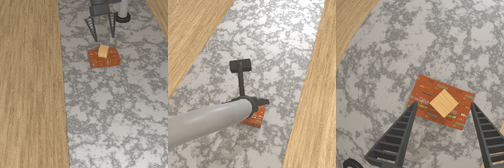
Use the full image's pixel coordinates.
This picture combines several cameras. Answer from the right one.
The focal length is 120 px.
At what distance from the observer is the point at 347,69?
32.4cm

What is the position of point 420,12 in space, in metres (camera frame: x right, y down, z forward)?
(-0.010, -0.210, 0.310)

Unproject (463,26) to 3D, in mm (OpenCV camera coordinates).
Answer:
(115, -163, 289)

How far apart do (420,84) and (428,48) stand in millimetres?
102

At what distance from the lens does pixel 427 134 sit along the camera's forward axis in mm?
278

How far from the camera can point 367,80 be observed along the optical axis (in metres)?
0.311

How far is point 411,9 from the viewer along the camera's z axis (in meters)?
0.315

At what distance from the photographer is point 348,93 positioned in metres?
0.317

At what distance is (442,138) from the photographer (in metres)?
0.272

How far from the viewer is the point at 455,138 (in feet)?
0.877

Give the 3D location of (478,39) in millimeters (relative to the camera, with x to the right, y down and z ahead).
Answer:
(156, -122, 280)

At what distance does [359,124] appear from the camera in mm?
304

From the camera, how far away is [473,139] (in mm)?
260

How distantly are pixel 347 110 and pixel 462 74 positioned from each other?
34.6cm
